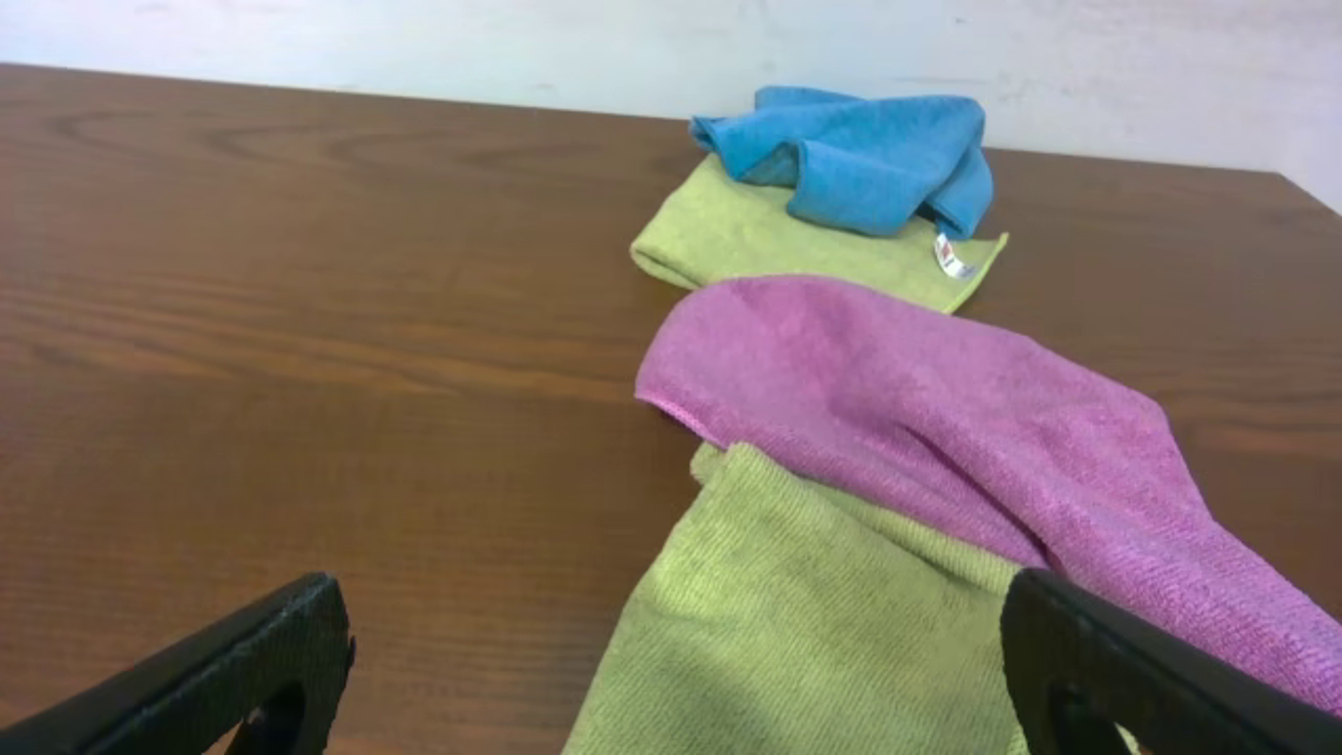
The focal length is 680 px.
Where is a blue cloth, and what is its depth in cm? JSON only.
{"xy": [877, 158], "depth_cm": 44.6}
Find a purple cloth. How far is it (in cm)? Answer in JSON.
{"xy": [911, 405], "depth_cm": 26.3}
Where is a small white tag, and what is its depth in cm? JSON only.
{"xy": [944, 250], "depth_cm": 43.8}
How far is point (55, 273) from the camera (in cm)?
36.7
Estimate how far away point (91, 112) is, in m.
0.51
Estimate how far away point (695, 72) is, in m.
0.57
